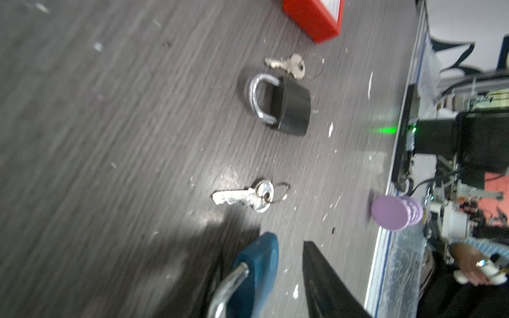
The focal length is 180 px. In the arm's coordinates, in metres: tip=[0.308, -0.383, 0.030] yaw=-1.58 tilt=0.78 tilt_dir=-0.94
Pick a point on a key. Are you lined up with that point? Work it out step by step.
Key: pixel (244, 196)
Spot straight below the gripper: (259, 254)
Gap right in the picture ≈ 0.002 m
Gap up in the picture ≈ 0.026 m
Picture right, in the arm's axes = (cos(yaw), sin(yaw)) = (cos(-1.58), sin(-1.58)) = (-0.009, -1.000)
Picture up, in the arm's axes = (-sin(yaw), cos(yaw)) = (1.000, -0.009)
Move = gap right * picture right + gap up * picture up = 0.002 * (-0.009, -1.000) + 0.026 * (1.000, -0.009) = (0.026, -0.002) m
Goal = tip + move = (0.308, -0.383) + (0.026, -0.002) = (0.334, -0.385) m
Length of the move = sqrt(0.026^2 + (-0.002)^2) = 0.026 m
Lined up (within 0.02 m)? 0.026 >= 0.02, so no
